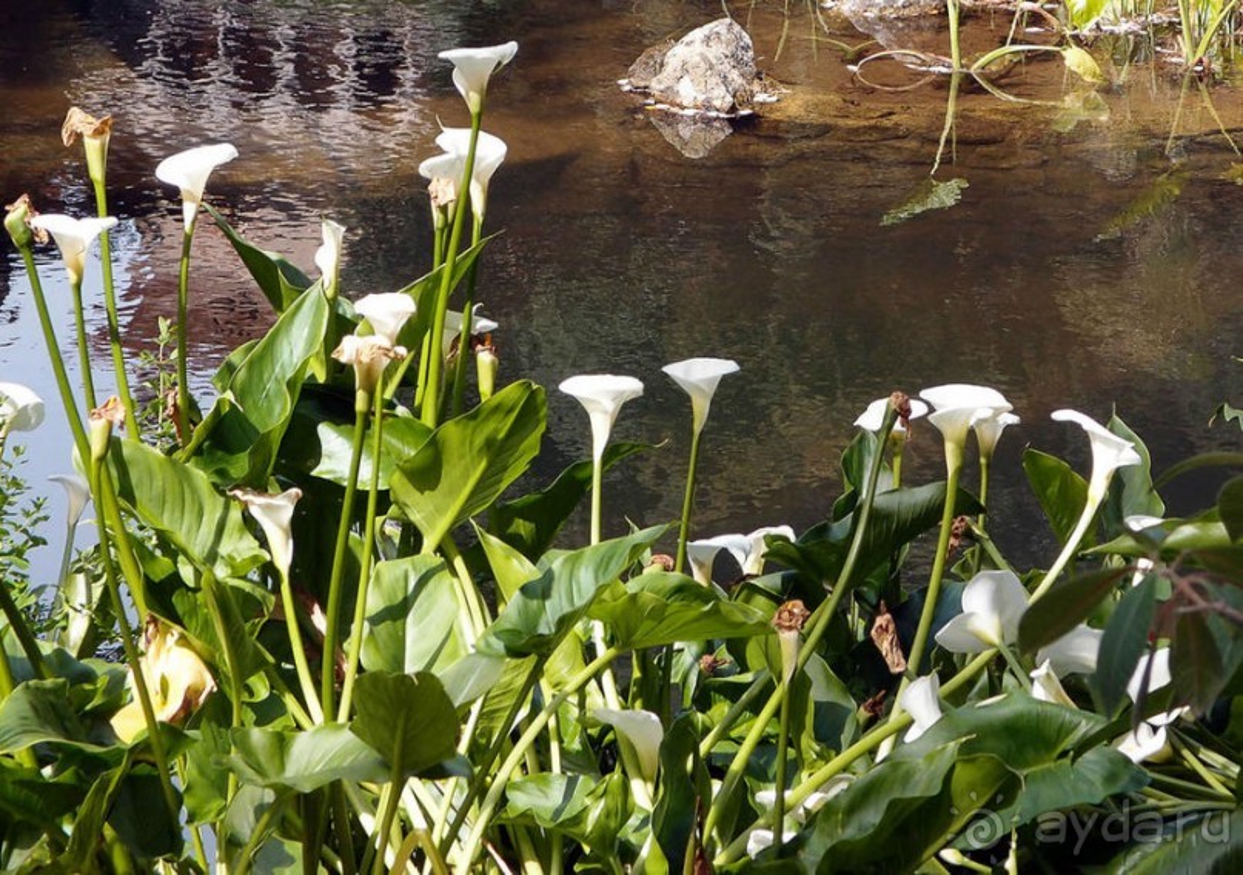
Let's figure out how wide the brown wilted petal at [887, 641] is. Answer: For the brown wilted petal at [887, 641], the width is 0.03 m.
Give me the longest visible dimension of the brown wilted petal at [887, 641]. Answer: Lengthwise, the brown wilted petal at [887, 641] comes in at around 0.09 m.
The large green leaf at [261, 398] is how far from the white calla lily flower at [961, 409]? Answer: The white calla lily flower at [961, 409] and the large green leaf at [261, 398] sit about 0.93 m from each other.
